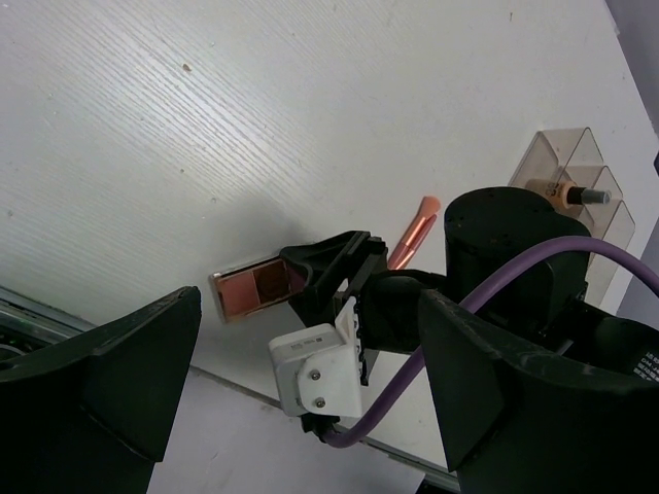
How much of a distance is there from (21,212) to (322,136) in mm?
249

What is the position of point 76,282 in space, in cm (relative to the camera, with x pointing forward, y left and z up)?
(29.8, 18.2, -2.3)

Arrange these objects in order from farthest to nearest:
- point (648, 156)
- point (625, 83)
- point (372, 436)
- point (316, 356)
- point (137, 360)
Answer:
point (648, 156) > point (625, 83) > point (372, 436) > point (316, 356) > point (137, 360)

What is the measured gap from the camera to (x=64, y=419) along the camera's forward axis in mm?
73

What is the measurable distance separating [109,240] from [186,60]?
0.152m

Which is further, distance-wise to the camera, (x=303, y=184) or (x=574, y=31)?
(x=574, y=31)

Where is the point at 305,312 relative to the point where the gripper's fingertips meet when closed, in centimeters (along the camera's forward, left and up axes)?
(20.9, 0.9, -3.8)

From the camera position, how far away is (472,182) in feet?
1.644

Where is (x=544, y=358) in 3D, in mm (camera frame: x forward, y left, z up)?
(83, -46, -22)

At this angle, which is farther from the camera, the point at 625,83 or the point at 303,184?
the point at 625,83

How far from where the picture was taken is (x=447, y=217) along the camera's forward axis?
0.725 feet

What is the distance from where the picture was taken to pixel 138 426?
4.00 inches

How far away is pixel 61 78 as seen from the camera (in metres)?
0.274

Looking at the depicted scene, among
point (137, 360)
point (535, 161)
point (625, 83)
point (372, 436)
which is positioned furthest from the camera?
point (625, 83)

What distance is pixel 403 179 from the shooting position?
0.443 meters

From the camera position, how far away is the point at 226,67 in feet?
1.078

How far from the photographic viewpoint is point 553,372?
2.87 inches

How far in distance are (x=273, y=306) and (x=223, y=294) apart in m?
0.053

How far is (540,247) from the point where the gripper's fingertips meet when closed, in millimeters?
109

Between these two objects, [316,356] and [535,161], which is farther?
[535,161]

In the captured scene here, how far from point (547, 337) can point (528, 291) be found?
3.9 centimetres

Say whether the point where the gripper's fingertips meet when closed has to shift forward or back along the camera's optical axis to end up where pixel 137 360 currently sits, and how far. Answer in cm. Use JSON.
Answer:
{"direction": "back", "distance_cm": 4.8}

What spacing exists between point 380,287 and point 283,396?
0.341 ft

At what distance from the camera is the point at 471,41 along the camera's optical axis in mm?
463

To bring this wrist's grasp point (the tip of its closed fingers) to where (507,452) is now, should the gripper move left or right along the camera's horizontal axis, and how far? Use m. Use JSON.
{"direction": "right", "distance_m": 0.041}

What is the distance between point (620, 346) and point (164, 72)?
34.8 cm

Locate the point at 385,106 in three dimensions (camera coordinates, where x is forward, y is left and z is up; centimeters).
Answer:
(41.6, -6.6, 14.9)
